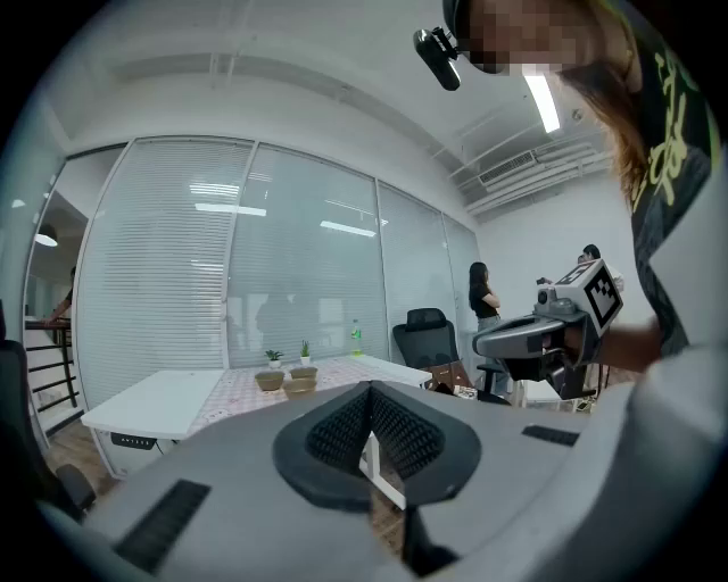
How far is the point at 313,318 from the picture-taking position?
106.3 centimetres

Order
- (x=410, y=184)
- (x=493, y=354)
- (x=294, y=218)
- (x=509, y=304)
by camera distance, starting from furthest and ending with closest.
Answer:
(x=509, y=304), (x=410, y=184), (x=294, y=218), (x=493, y=354)

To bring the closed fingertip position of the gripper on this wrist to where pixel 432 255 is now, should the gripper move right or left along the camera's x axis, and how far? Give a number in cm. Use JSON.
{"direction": "right", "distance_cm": 73.9}

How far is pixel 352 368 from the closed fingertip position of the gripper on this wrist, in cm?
79.9

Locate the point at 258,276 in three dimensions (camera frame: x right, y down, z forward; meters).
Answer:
(-0.645, -0.087, 0.914)

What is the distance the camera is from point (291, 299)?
100.5cm

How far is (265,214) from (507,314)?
3.280 m

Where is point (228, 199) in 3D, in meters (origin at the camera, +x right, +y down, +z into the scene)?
(-0.897, -0.593, 0.842)

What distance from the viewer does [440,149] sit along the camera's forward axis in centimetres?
222.2

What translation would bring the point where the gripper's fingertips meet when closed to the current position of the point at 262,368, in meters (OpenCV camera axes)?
(-0.568, 0.359, 0.671)

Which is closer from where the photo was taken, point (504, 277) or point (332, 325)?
point (332, 325)

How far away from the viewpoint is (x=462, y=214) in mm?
2586

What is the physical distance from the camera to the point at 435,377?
1048mm

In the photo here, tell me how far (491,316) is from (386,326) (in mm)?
978

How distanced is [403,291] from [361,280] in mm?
437

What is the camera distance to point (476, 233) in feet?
9.166

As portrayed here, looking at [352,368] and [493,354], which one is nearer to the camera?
[493,354]

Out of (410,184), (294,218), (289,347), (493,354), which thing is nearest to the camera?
(493,354)

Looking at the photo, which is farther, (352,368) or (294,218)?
(294,218)

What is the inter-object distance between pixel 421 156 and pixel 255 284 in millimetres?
2884

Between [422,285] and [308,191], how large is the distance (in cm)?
133.6

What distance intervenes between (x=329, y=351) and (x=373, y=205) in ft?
4.305

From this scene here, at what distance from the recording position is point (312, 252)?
1118 millimetres

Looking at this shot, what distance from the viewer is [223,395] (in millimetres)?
440

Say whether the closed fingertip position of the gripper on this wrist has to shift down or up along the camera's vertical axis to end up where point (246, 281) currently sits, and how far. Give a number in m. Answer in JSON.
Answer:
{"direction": "up", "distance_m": 0.112}

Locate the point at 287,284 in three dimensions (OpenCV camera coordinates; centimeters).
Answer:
(-49.8, -4.1, 100.2)

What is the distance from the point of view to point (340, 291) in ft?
3.915
